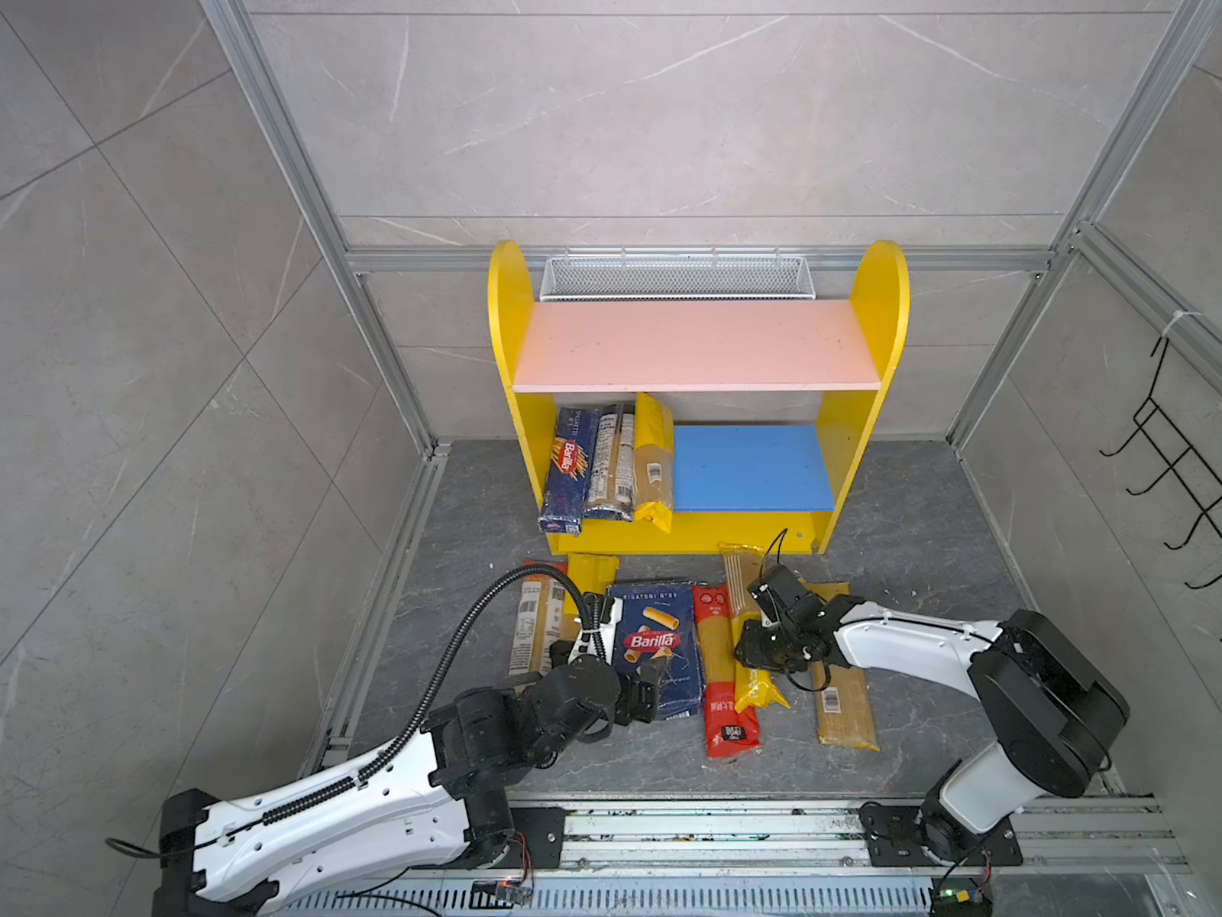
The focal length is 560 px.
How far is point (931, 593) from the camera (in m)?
0.99
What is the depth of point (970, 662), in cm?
47.7
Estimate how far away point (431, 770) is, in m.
0.48
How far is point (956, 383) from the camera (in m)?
1.16
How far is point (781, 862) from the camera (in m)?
0.74
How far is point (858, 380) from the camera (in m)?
0.73
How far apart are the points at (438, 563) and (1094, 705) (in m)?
0.97
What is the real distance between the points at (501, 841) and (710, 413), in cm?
86.0
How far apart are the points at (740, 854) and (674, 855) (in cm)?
8.9
